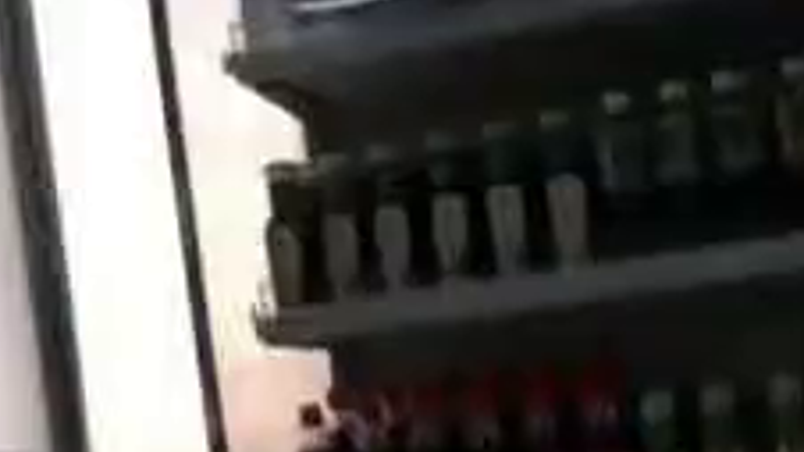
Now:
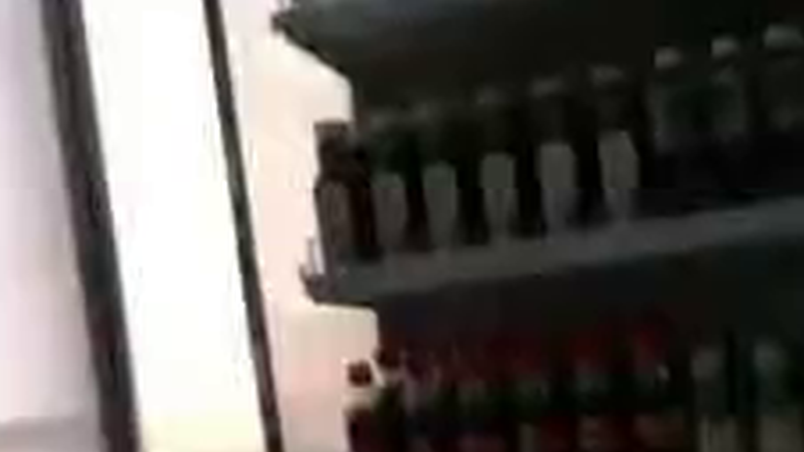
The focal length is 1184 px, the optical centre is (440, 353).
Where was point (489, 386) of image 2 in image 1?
[440, 427]
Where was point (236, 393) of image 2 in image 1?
[186, 434]
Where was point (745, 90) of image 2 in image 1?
[692, 135]
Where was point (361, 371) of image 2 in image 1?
[312, 413]
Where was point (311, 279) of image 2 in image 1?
[262, 320]
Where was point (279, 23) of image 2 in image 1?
[231, 64]
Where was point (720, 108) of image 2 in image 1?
[667, 152]
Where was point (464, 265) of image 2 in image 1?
[415, 306]
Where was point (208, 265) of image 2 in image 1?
[161, 302]
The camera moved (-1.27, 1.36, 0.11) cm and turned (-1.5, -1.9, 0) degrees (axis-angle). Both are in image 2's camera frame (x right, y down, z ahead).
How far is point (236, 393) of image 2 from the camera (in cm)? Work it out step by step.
Same point in image 1: (186, 434)
Lens distortion: small
Without the rotation = (186, 434) rotated by (1.5, 1.9, 0) degrees = (227, 402)
Parallax in x = 227 - 236 = -9 px, too small to triangulate
Depth: about 222.1 cm
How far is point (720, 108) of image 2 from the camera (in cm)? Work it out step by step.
Same point in image 1: (667, 152)
Lens distortion: small
Without the rotation = (667, 152) rotated by (1.5, 1.9, 0) degrees = (709, 118)
Parallax in x = 709 - 720 = -11 px
Pixels from centre = 709 - 440 = 269 px
Depth = (focal length * move right - pixels from centre * move ahead) / parallax = (1184 * (-1.27) - 269 * 0.11) / (-11) = (-1503.68 - 29.59) / (-11) = -1533.27 / (-11) = 139.4 cm
